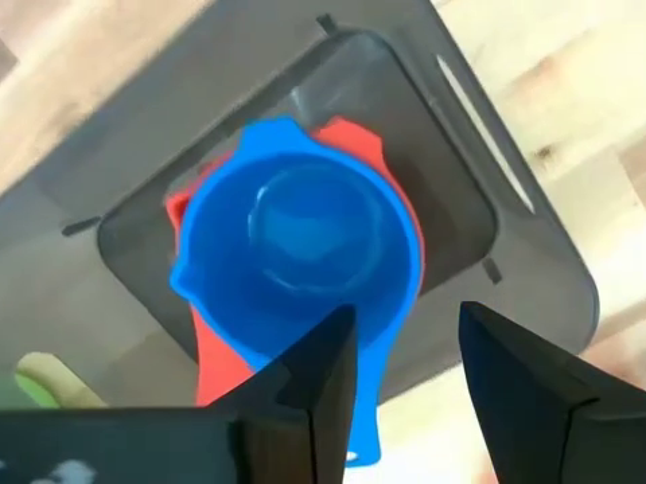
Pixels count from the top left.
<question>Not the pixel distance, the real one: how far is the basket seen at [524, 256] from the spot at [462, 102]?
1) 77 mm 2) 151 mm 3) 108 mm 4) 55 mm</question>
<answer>1) 77 mm</answer>
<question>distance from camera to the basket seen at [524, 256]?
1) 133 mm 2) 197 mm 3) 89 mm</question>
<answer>2) 197 mm</answer>
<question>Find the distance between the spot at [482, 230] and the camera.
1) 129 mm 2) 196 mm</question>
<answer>2) 196 mm</answer>
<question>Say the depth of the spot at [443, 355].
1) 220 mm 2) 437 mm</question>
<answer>1) 220 mm</answer>
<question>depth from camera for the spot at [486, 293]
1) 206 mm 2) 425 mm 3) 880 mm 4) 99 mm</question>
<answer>1) 206 mm</answer>
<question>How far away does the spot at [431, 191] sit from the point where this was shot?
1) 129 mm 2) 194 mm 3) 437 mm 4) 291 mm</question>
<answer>2) 194 mm</answer>
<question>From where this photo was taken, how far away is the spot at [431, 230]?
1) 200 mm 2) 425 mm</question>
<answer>1) 200 mm</answer>
